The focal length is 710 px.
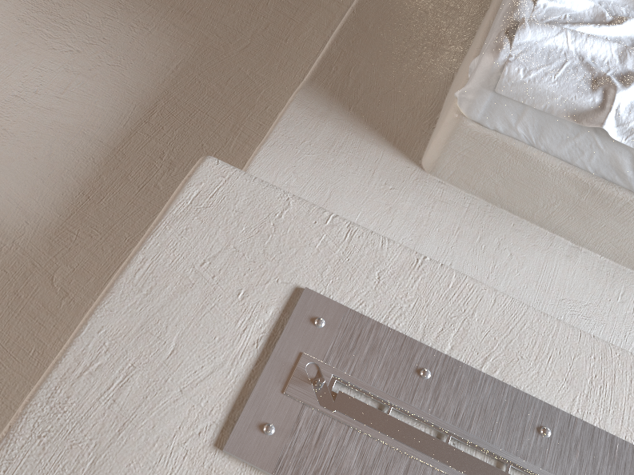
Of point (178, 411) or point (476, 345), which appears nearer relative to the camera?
point (178, 411)

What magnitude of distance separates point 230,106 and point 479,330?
3.94 feet

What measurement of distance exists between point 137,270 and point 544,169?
1018 mm

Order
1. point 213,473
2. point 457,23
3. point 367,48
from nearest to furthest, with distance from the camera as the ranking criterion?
point 213,473 → point 367,48 → point 457,23

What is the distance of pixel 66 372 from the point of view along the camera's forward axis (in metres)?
1.04

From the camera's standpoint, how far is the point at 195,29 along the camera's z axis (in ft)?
7.47

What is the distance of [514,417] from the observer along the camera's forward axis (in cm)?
114

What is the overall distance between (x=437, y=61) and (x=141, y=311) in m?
1.35

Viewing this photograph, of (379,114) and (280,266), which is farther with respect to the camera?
(379,114)

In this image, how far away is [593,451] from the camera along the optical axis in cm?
113

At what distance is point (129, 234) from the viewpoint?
1.84m

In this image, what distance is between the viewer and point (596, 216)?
1731 mm

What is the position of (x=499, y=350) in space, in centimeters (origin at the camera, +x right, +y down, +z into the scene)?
(31, 19, 120)

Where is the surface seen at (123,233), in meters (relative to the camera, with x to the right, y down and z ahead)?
(-0.50, -0.01, 1.84)

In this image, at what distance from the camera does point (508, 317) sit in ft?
4.08

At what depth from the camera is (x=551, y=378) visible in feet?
3.92

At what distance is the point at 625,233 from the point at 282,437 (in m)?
1.10

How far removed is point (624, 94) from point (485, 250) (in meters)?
0.49

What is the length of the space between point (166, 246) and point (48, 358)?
634 millimetres

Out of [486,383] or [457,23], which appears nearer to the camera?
[486,383]

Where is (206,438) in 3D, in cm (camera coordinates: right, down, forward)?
(-16, 29, 103)

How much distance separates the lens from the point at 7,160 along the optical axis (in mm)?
1884

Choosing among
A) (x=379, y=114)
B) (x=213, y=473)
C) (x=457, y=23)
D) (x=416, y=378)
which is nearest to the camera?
(x=213, y=473)
